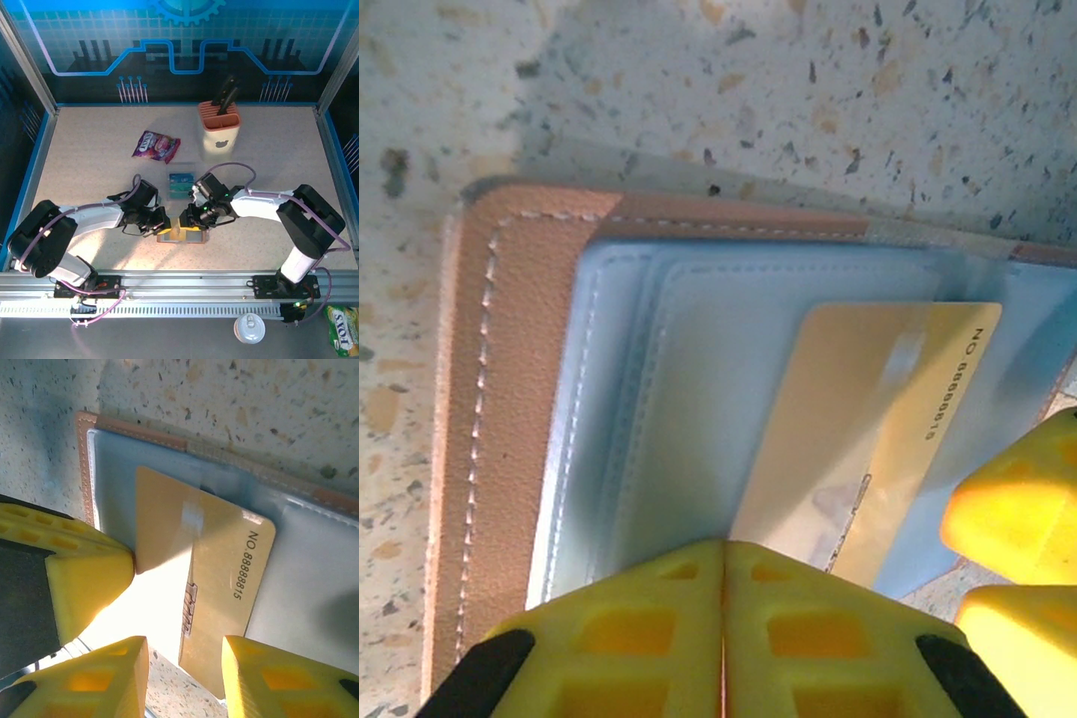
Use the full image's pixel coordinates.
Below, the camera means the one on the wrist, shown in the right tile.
<question>From the tips of the fingers, how far forward along the approach axis is the tan card near (x=882, y=425) in metres?</question>
<answer>0.026</answer>
<question>How far would my fingertips travel in a straight line to get to the wallet near (x=523, y=389) in metres?</question>
<answer>0.047</answer>
<question>Move the jaws to point at the tan card near (x=882, y=425): how far each way in metres? Count left and up as positive.</question>
<answer>(-0.030, +0.011)</answer>
